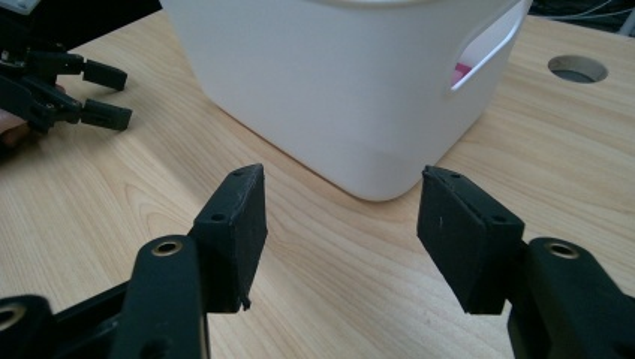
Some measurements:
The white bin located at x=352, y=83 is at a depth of 15.6 cm.
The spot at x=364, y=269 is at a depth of 21.0 cm.
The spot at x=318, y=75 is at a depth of 16.8 cm.
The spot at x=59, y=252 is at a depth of 24.7 cm.
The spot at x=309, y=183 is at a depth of 26.1 cm.
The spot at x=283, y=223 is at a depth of 24.0 cm.
